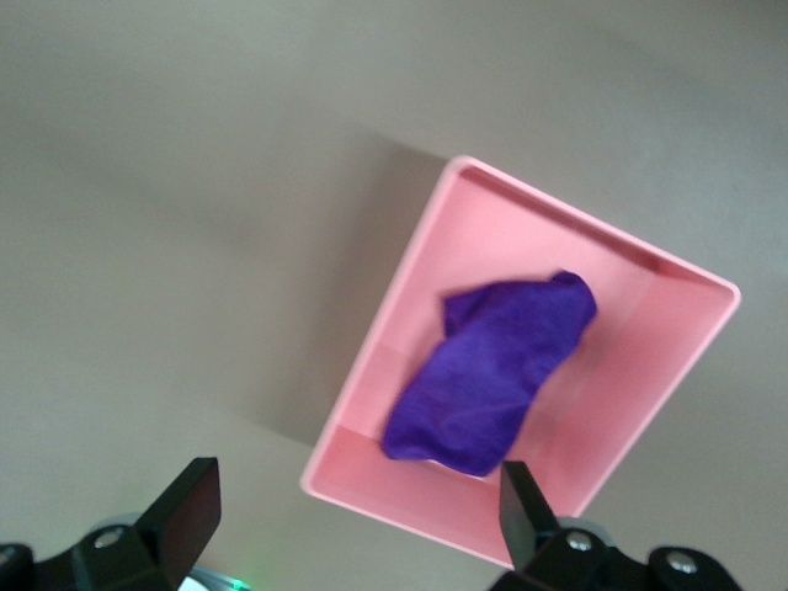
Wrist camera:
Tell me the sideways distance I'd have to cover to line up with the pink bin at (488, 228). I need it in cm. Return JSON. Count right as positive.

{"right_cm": 9.7}

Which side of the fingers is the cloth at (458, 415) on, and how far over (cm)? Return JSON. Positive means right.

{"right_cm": 7.6}

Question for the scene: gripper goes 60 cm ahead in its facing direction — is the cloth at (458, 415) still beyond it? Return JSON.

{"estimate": false}

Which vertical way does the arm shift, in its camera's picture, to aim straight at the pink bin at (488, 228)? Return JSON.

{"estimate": "up"}

